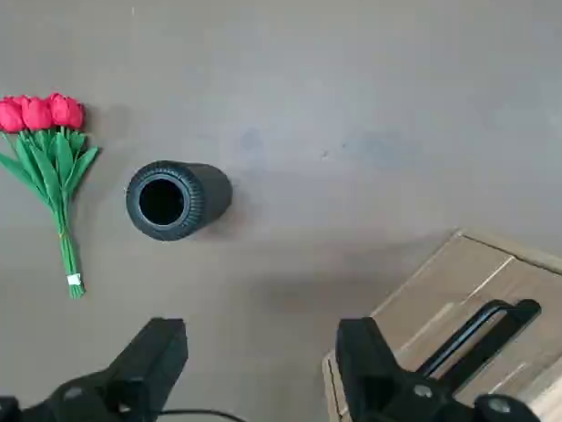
Where along the depth axis is the spot at (512, 372), counting from the camera in inches?
About 12.2 inches.
As seen in the photo, which lies farther from the camera: the spot at (78, 365) or the spot at (447, 272)?
The spot at (78, 365).
Say the depth of the spot at (64, 71). I need it in inches.
About 23.1 inches.
Would you say the spot at (261, 158) sits under 11 inches away from the camera?
No.
How far is the spot at (245, 330) from me, looking through this camera in inches?
About 24.5 inches.
Distance of the spot at (72, 268) from the lens in inches?
About 23.7 inches.
